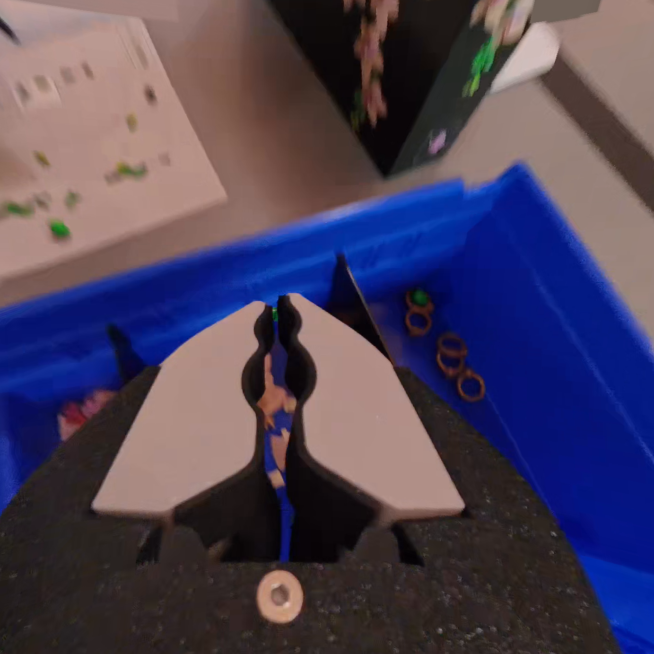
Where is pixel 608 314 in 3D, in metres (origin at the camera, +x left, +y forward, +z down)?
(-0.122, 0.186, -0.005)

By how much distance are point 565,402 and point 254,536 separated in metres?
0.18

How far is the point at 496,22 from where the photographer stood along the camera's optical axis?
0.696 ft

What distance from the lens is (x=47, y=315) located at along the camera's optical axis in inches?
5.66

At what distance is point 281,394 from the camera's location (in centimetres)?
23.7

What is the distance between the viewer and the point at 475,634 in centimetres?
4.8

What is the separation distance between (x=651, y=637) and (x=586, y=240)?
0.867ft

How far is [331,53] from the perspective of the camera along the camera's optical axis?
0.970ft

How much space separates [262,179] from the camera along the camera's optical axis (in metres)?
0.29

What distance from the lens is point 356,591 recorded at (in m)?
0.05

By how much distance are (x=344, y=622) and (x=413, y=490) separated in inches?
1.03

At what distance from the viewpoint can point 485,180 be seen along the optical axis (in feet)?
1.09

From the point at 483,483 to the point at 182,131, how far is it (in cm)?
31.8

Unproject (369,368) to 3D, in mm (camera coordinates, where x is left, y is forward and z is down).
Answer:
(-9, 96, 10)

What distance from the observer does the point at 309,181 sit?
299mm

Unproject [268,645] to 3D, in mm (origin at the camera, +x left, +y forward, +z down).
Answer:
(7, 44, 38)
